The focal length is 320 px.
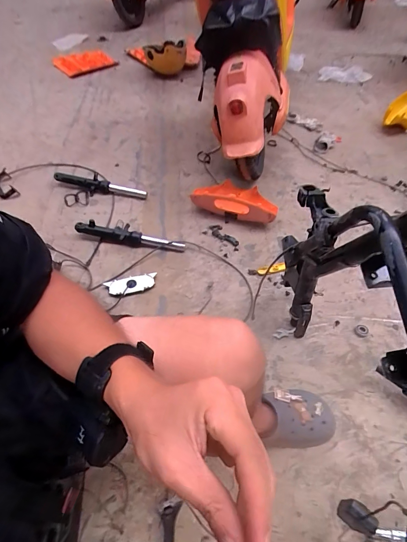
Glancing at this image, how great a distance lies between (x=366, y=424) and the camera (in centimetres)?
70.4

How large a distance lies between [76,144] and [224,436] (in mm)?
1466

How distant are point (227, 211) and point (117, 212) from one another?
0.39 meters

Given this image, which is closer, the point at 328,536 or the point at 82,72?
the point at 328,536

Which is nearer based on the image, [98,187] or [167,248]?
[167,248]

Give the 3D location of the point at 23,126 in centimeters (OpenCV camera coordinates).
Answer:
(-78.0, -62.6, 136.2)

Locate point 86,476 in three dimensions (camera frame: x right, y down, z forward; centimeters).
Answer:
(-24.1, 42.2, 64.7)

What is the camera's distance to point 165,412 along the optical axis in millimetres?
211

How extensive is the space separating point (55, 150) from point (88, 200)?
0.36 m

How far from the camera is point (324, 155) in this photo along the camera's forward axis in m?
1.53

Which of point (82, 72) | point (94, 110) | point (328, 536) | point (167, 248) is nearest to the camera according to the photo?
point (328, 536)

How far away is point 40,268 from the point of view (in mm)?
333

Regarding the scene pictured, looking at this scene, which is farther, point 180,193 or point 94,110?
point 94,110

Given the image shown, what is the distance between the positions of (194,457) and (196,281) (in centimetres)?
74.8

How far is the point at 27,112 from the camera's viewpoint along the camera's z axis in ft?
4.61

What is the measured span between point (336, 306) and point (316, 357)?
0.18m

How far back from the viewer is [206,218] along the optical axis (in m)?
1.12

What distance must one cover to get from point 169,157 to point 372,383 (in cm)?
107.5

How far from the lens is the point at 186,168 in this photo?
53.24 inches

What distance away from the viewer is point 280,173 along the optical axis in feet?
4.26

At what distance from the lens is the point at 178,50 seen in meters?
1.61

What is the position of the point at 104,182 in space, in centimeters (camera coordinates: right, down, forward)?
(-36.2, -32.5, 115.1)

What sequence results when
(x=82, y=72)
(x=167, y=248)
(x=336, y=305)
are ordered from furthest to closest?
(x=82, y=72)
(x=167, y=248)
(x=336, y=305)
